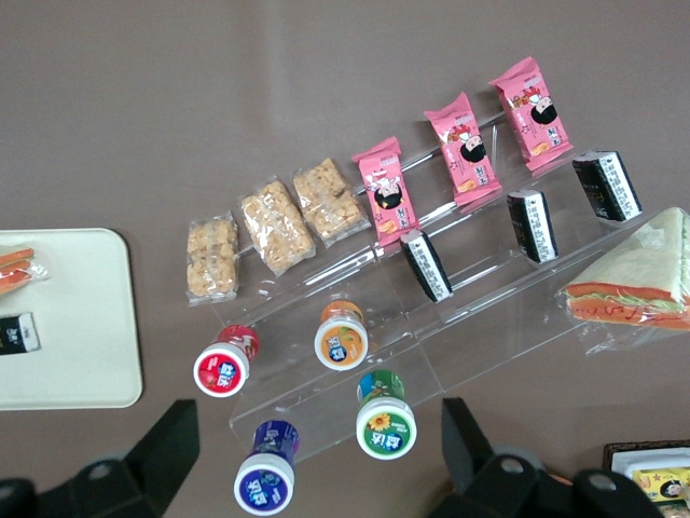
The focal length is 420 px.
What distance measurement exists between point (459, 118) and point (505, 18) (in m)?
0.16

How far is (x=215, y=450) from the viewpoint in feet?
2.07

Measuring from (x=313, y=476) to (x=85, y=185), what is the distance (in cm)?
53.9

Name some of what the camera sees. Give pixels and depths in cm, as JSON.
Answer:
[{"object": "green gum", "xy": [385, 426], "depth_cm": 37.3}]

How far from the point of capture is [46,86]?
1.787ft

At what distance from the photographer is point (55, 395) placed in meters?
0.61

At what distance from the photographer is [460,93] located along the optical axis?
0.54 metres

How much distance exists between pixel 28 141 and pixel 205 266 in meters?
0.30

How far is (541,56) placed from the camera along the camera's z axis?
1.758ft

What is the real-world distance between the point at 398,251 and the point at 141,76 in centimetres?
41.3

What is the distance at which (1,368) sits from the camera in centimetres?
60.8

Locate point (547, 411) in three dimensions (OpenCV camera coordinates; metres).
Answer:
(0.297, 0.229, 0.620)

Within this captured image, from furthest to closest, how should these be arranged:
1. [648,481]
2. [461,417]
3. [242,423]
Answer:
[648,481]
[242,423]
[461,417]

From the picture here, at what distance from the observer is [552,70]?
0.54m

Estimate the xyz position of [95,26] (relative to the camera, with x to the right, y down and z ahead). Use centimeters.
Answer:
(-32.9, -30.2, 53.2)

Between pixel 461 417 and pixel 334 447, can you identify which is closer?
pixel 461 417

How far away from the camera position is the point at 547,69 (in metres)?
0.54

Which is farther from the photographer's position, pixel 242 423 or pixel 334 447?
pixel 334 447
